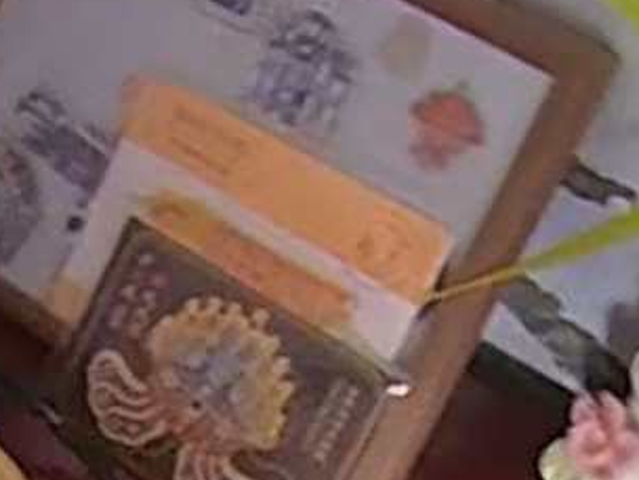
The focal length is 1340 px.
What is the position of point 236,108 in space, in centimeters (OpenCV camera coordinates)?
(-3.6, -5.7, 57.7)

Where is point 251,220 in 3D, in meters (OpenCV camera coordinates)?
(-0.029, -0.009, 0.574)

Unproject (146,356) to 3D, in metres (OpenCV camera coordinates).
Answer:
(-0.077, 0.052, 0.593)

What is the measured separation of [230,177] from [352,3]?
91mm

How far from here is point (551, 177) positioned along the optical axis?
534mm

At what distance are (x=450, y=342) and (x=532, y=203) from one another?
0.212 feet

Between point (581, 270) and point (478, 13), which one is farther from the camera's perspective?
point (581, 270)

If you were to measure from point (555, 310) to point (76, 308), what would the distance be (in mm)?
226

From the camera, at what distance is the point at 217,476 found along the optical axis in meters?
0.569

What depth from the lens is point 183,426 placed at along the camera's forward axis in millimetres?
574

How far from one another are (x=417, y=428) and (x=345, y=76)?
0.482 ft

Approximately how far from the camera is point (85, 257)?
1.973 feet

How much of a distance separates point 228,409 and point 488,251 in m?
0.128

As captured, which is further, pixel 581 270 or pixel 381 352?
pixel 581 270

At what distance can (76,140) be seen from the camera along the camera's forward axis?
607mm

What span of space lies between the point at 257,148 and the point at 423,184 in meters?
0.077

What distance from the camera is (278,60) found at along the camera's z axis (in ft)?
1.875

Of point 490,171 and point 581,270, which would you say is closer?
point 490,171

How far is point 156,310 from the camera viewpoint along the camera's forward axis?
23.16 inches

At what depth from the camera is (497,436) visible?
61.1cm

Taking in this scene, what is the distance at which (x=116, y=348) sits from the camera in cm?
59.5
